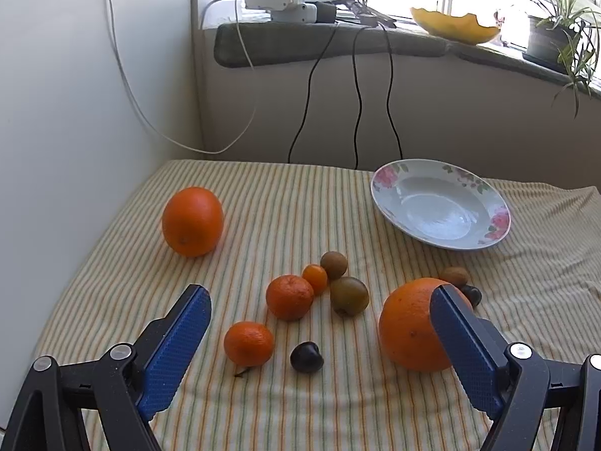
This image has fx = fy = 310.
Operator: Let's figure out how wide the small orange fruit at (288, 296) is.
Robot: 39 millimeters.
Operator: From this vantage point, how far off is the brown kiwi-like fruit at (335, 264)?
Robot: 282 millimeters.
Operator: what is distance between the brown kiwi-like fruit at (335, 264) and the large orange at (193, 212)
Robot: 142 millimeters.
